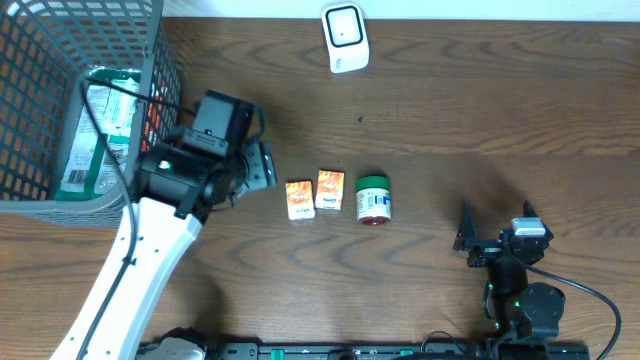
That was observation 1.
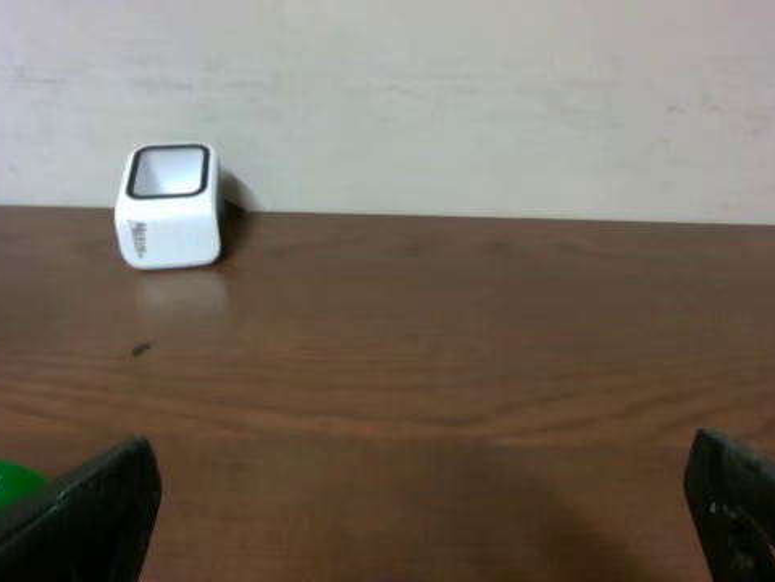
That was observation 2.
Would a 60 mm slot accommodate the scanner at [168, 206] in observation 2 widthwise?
No.
